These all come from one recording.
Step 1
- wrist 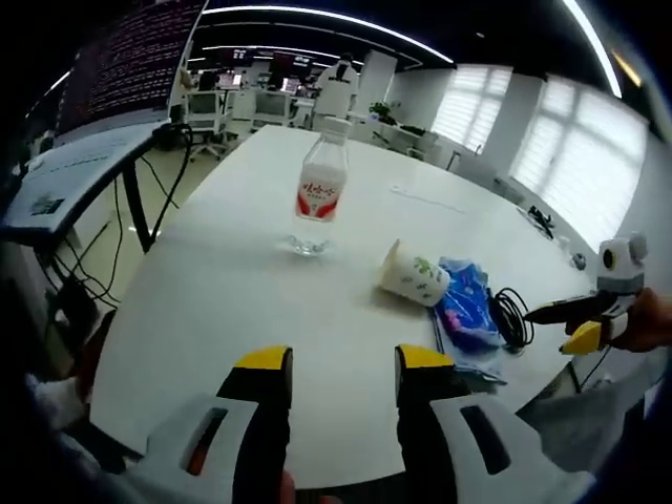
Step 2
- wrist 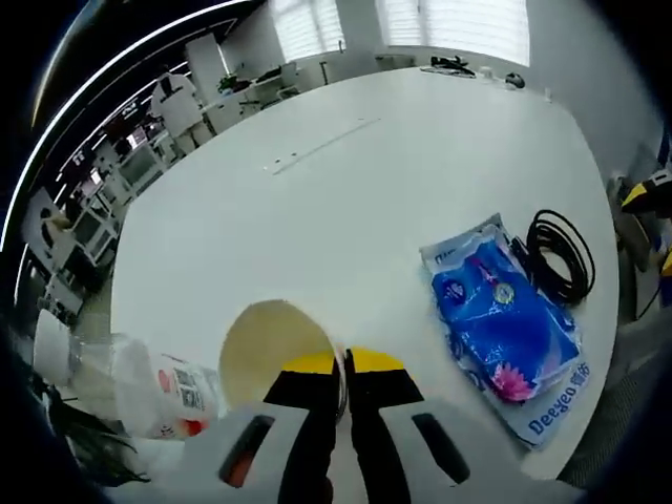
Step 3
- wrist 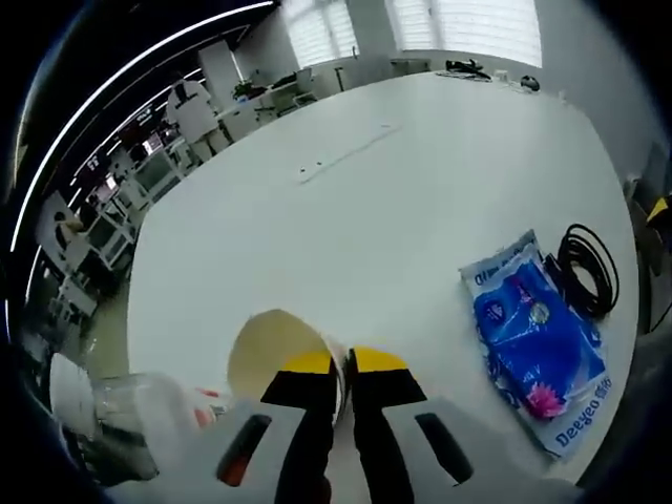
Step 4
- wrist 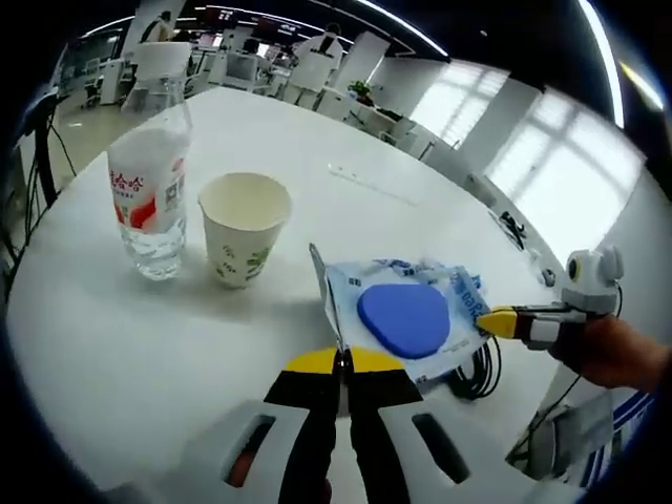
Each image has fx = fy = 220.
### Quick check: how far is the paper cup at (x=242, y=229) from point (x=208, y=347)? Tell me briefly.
Around 0.097 m, point to point.

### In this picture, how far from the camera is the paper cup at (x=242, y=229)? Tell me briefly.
0.126 m.

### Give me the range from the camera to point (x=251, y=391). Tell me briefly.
Looks like 0.129 m.

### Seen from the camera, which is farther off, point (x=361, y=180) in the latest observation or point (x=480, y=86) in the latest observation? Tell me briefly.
That would be point (x=480, y=86) in the latest observation.

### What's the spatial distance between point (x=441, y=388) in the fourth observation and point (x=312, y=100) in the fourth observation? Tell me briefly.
Estimated: 2.909 m.

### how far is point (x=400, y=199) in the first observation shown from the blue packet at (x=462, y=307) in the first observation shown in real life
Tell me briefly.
It's about 0.370 m.

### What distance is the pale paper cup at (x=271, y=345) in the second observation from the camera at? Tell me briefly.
Roughly 0.102 m from the viewpoint.

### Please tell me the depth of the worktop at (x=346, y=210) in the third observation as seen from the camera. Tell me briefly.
Its depth is about 0.293 m.

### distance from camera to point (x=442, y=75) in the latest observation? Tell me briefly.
Maybe 3.262 m.

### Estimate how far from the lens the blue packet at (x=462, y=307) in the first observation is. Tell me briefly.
About 0.262 m from the camera.

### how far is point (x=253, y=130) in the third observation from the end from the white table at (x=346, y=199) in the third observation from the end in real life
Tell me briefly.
Close to 0.522 m.

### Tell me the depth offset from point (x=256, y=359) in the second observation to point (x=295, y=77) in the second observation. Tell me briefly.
The gap is 2.244 m.

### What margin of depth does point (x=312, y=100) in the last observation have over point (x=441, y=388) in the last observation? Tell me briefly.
Something like 2.055 m.

